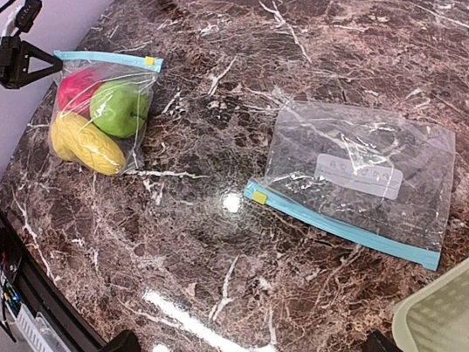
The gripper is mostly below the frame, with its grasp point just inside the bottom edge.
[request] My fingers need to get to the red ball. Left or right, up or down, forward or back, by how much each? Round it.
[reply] Left: 24 centimetres, then up: 8 centimetres, then forward: 31 centimetres
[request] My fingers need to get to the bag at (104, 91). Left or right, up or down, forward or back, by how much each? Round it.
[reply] Left: 19 centimetres, then up: 7 centimetres, then forward: 30 centimetres
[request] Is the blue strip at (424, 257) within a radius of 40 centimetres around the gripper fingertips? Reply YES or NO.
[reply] YES
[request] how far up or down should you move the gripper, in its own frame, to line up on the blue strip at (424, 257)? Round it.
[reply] Down: 6 centimetres
